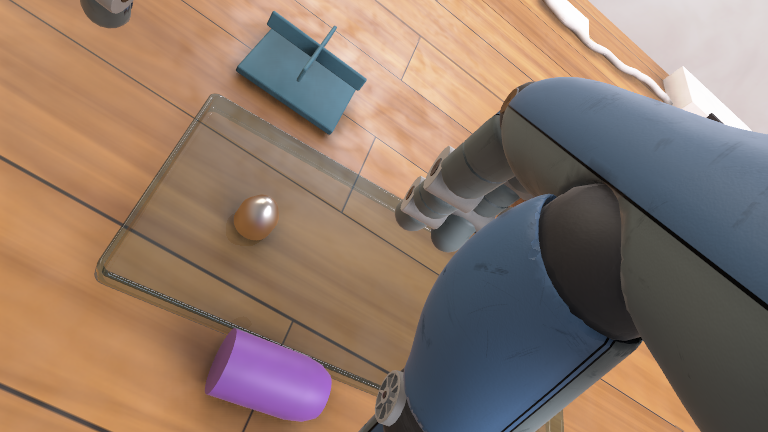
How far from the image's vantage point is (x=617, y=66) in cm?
108.0

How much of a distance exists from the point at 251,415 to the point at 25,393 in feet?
0.43

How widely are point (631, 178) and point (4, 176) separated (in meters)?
0.37

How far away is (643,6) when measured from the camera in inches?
78.81

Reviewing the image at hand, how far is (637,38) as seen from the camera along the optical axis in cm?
209.7

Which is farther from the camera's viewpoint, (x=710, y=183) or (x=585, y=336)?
(x=585, y=336)

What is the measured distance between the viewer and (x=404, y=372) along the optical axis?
150 millimetres

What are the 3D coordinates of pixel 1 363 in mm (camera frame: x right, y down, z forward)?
(-217, 84, 275)

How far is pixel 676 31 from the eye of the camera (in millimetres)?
2037

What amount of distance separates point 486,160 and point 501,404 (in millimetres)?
117

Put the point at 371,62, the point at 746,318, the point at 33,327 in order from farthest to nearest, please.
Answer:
1. the point at 371,62
2. the point at 33,327
3. the point at 746,318

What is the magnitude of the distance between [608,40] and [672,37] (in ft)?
3.86

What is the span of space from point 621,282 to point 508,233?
28 millimetres

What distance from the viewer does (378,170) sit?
517 millimetres

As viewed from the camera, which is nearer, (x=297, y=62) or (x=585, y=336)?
(x=585, y=336)

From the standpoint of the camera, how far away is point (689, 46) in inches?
81.32

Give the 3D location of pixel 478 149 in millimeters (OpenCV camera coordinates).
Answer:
(42, -30, 215)

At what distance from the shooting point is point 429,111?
0.62 metres

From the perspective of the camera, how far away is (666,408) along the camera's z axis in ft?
1.95

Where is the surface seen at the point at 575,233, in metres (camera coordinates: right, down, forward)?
(0.043, 0.004, 0.108)

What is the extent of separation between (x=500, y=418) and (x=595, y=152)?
7.2 cm

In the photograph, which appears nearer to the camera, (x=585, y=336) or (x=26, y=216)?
(x=585, y=336)

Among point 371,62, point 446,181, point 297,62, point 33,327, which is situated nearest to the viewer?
point 446,181
